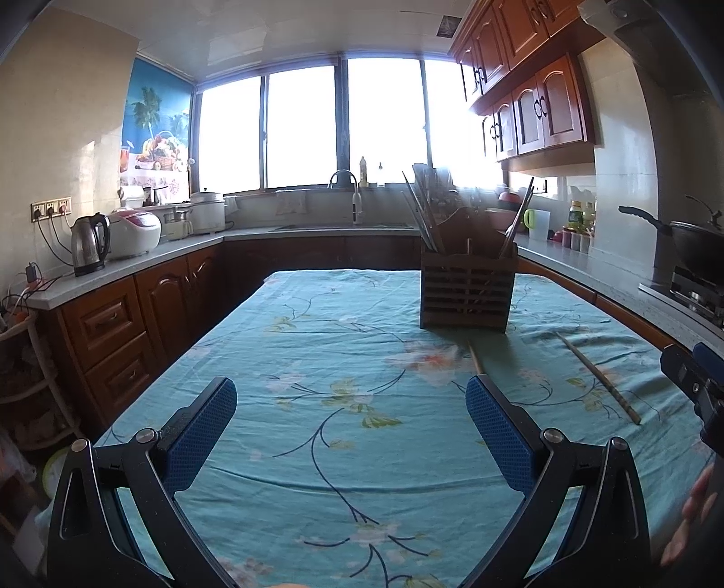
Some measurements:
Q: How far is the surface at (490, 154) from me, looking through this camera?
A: 1.56 meters
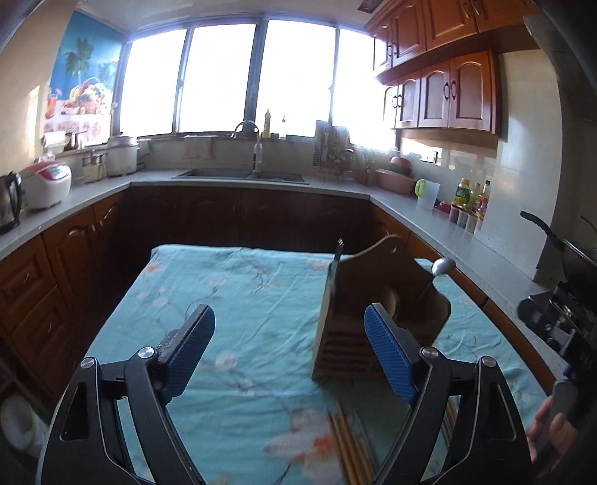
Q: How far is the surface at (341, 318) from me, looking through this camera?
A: 0.22 meters
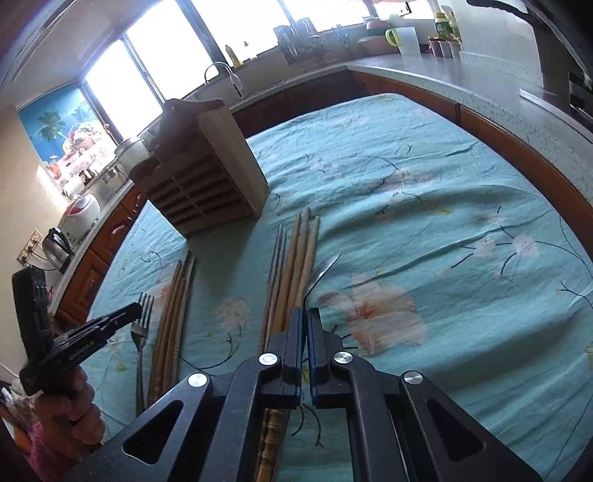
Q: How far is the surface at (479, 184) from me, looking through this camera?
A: 0.17 meters
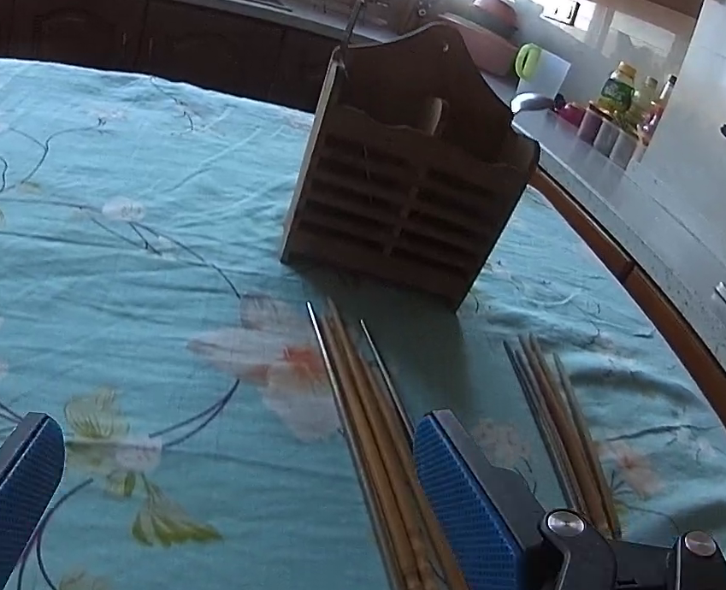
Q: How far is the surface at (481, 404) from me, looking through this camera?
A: 0.32 meters
